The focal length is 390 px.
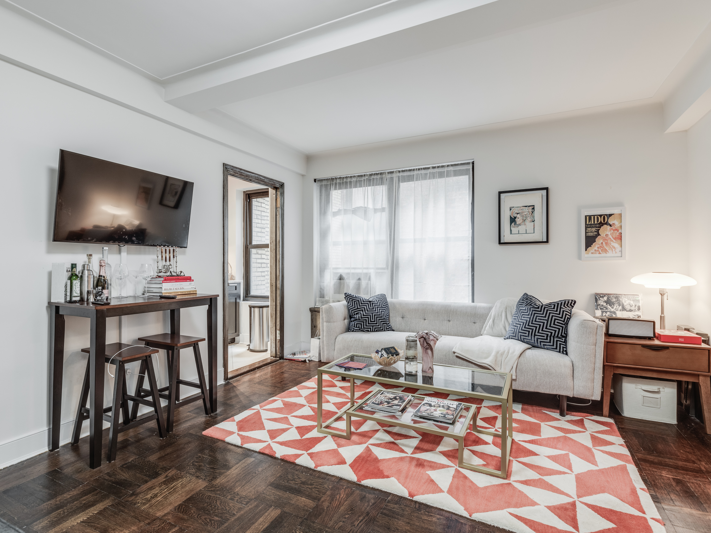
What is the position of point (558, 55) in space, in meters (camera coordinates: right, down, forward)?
(1.35, -1.41, 2.63)

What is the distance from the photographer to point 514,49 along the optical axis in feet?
8.37

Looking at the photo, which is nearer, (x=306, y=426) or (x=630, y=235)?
(x=306, y=426)

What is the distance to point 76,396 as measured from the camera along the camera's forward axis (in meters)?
2.50

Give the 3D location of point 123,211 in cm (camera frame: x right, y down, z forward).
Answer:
(-162, -38, 266)

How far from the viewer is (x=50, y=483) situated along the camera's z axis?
1993mm

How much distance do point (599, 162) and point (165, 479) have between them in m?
4.24

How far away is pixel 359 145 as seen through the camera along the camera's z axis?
15.0 feet

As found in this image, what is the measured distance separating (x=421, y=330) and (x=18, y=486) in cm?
317

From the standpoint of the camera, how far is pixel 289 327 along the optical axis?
189 inches

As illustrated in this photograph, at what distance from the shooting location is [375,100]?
3349mm

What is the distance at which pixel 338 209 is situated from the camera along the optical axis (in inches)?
193

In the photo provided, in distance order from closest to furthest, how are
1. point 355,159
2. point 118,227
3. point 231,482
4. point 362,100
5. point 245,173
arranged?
point 231,482, point 118,227, point 362,100, point 245,173, point 355,159

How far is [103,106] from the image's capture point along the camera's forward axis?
2.64 m

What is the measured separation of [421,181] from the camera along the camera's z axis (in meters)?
4.44

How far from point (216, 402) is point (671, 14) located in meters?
3.94

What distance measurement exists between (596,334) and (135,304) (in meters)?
3.19

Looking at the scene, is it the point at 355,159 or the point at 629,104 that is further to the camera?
the point at 355,159

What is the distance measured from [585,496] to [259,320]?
4.03m

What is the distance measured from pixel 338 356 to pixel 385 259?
1320 mm

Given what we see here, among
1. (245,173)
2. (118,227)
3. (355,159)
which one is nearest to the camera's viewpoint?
(118,227)

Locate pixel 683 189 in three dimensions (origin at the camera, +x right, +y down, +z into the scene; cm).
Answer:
(283, -66, 344)

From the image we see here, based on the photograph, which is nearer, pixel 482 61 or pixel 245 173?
pixel 482 61
